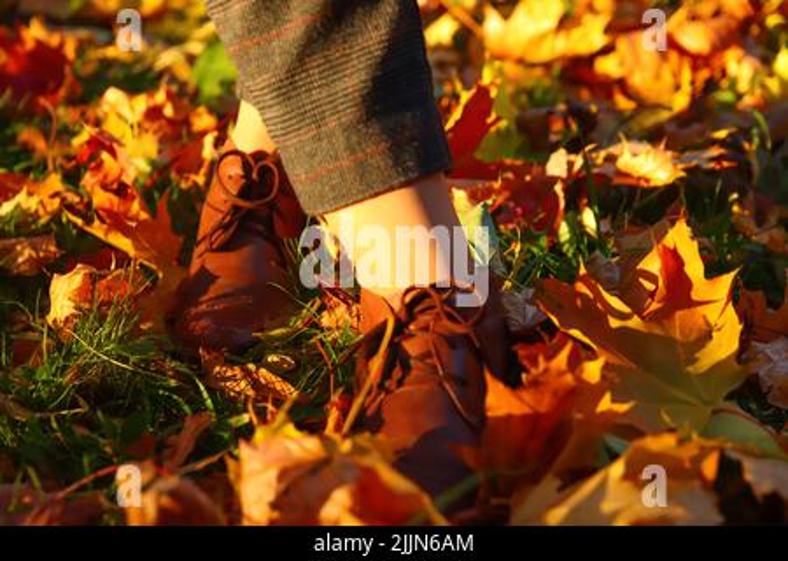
0.1ft wide hole, the brown leather brogue shoe at x=428, y=381 pass or not -> nope
How far off is the yellow maple leaf at x=633, y=489 from whoever took this picture? -> around 4.0ft
